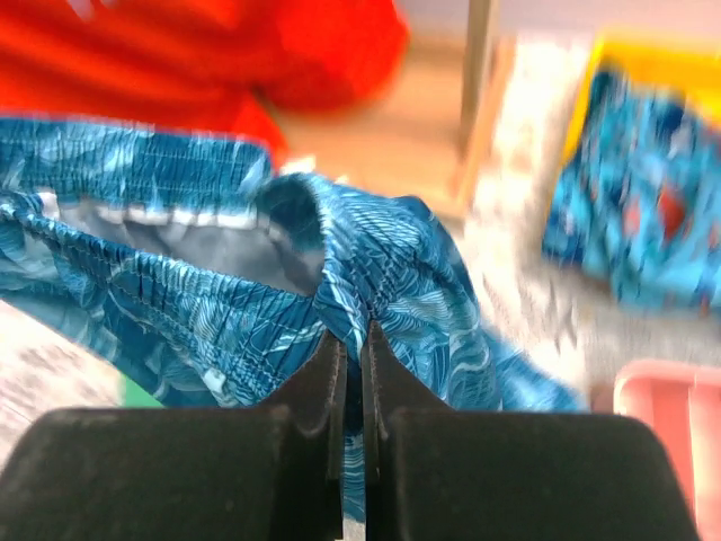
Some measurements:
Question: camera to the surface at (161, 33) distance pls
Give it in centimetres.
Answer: 39.6 cm

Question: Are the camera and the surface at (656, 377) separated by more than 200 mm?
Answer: yes

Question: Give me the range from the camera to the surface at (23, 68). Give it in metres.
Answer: 0.359 m

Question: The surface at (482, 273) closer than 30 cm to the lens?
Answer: no

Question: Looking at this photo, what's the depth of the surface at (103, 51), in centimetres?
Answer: 38.0 cm

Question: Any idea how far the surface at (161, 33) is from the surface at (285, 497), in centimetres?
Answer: 46.4 cm

